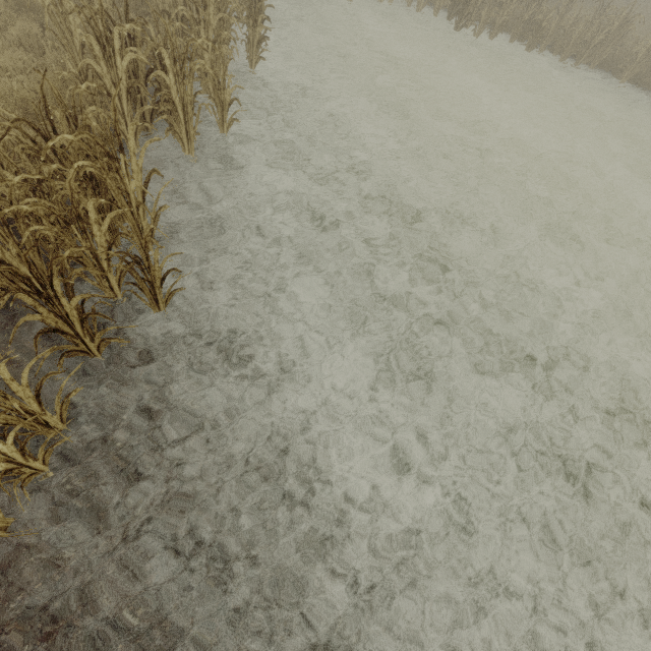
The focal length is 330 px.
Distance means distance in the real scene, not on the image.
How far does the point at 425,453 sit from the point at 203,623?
2732 millimetres

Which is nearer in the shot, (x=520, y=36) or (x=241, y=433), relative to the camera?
(x=241, y=433)

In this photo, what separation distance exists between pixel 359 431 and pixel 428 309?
2366 mm

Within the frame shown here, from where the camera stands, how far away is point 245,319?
4.38m

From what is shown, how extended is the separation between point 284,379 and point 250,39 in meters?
7.91

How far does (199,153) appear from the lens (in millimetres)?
5949

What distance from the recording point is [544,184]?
841cm

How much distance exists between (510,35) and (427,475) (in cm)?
1846

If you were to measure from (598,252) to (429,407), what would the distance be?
6.19 meters

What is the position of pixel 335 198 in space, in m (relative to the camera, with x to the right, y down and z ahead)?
(0.18, -2.39, 6.14)

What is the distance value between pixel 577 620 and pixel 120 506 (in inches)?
187

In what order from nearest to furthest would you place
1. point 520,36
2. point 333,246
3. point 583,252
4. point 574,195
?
point 333,246 → point 583,252 → point 574,195 → point 520,36

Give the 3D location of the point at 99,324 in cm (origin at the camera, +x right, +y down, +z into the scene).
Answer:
(-271, -1, 389)

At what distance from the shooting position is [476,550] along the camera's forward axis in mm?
3527

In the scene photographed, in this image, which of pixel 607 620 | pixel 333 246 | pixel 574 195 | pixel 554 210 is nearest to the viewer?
pixel 607 620

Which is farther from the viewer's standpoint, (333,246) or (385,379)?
(333,246)

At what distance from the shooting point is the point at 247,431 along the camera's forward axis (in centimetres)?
364

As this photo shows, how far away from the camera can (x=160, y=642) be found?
265 centimetres

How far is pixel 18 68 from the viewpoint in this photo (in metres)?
5.67

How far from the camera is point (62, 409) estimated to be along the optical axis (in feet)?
9.91

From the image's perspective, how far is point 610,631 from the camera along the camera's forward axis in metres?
3.39

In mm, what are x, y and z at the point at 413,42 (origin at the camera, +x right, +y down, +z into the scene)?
(3168, -10199, 11719)

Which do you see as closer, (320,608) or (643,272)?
(320,608)
